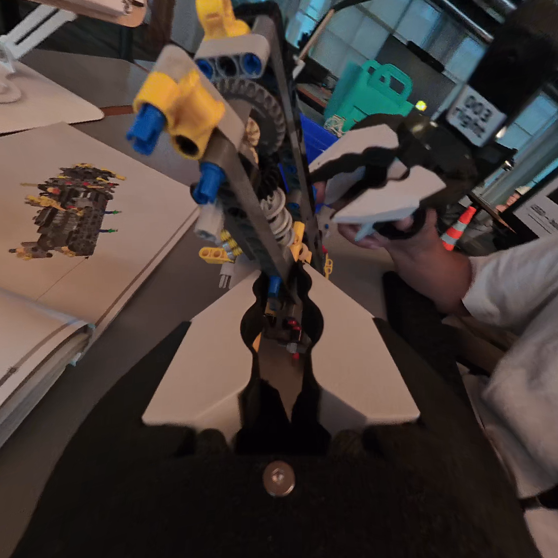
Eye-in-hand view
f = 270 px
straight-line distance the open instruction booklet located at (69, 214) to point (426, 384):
30.4 centimetres.
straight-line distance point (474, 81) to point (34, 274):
34.9 centimetres.
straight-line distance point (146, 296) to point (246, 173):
17.8 centimetres.
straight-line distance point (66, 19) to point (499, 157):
196.0 centimetres.
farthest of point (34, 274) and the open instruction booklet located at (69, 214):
The open instruction booklet located at (69, 214).
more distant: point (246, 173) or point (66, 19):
Point (66, 19).
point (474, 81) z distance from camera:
20.2 centimetres.
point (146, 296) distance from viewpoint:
22.8 centimetres.
